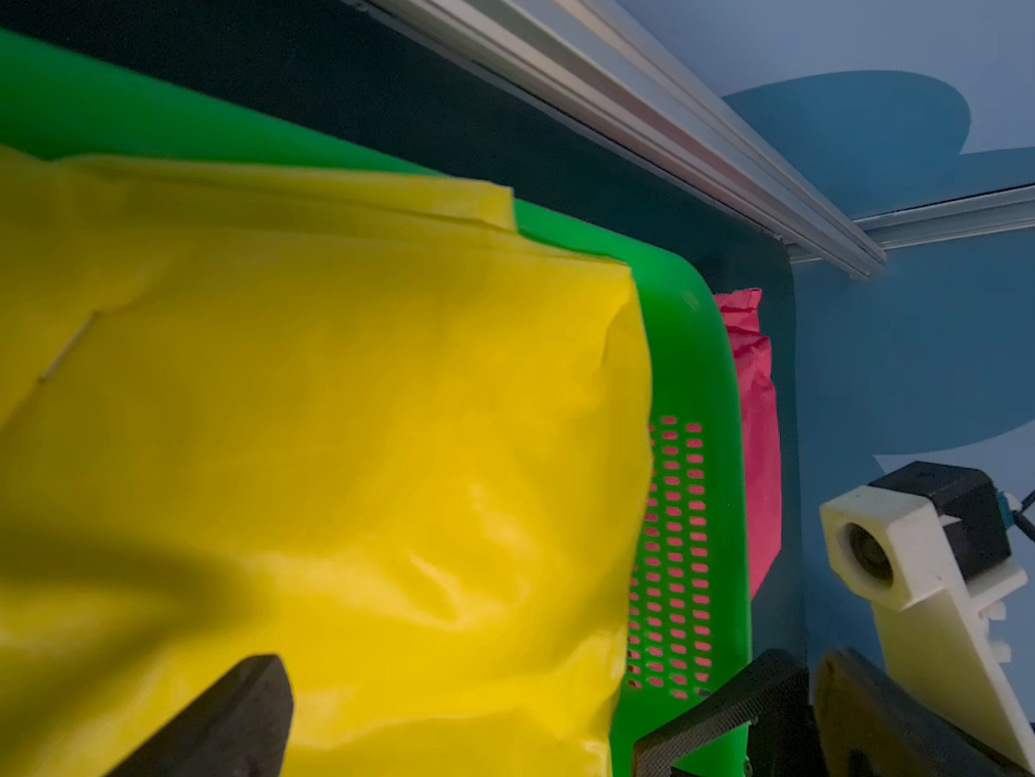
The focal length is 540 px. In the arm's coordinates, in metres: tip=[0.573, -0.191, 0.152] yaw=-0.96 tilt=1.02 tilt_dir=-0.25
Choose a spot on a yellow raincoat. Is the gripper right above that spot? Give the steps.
Yellow raincoat: at (293, 412)
Spot straight below the gripper: (376, 572)
Gap right in the image ≈ -0.022 m
Gap up in the image ≈ 0.036 m
Image right, in the arm's axes = (cos(yaw), sin(yaw)) = (cos(-0.96), sin(-0.96)) = (0.574, -0.819)
Image up, in the arm's axes = (-sin(yaw), cos(yaw)) = (0.819, 0.574)
Move = gap right · image right + gap up · image up = -0.022 · (0.574, -0.819) + 0.036 · (0.819, 0.574) = (0.017, 0.039) m
New position = tip + move = (0.573, -0.191) + (0.017, 0.039) = (0.590, -0.152) m
Length of the move = √(0.017² + 0.039²) = 0.043 m
Lined up (within 0.02 m)? 0.043 ≥ 0.02, so no
